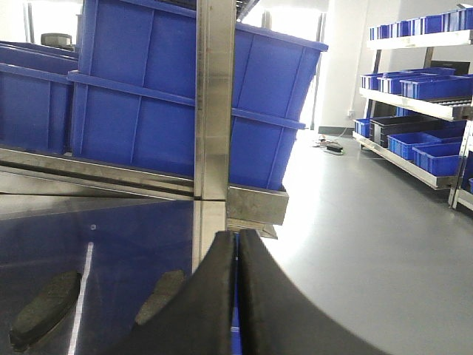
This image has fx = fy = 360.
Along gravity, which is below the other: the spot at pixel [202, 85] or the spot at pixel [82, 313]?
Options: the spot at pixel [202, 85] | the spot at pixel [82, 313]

the spot at pixel [82, 313]

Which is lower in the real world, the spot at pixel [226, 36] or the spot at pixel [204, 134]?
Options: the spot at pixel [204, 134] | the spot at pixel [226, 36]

the spot at pixel [204, 134]

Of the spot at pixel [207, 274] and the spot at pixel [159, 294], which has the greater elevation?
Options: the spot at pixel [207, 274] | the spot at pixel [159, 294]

the spot at pixel [207, 274]

